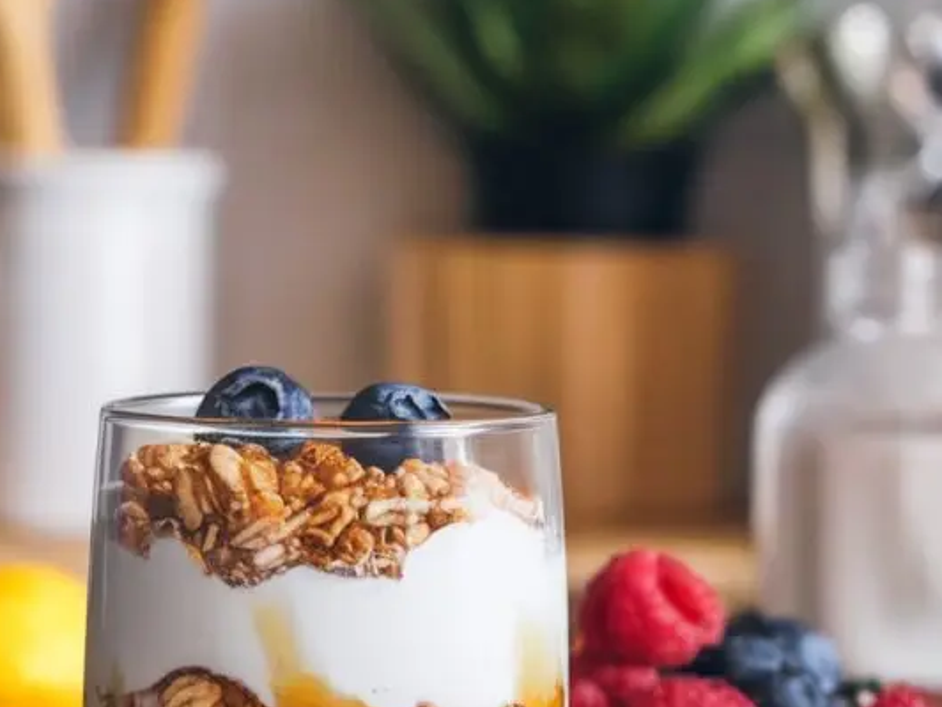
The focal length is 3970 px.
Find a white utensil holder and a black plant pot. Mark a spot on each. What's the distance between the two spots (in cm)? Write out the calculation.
White utensil holder: at (80, 314), depth ≈ 150.2 cm
Black plant pot: at (583, 188), depth ≈ 154.3 cm
Offset across the image ≈ 20.0 cm
Depth offset = 154.3 - 150.2 = 4.1 cm
Total distance = sqrt(offset across the image^2 + depth offset^2) = sqrt(20.0^2 + 4.1^2) = 20.4 cm
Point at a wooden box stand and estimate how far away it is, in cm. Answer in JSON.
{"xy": [585, 357], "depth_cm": 153.3}
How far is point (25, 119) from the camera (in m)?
1.525
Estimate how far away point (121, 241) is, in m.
1.501
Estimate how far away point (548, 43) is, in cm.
153.3
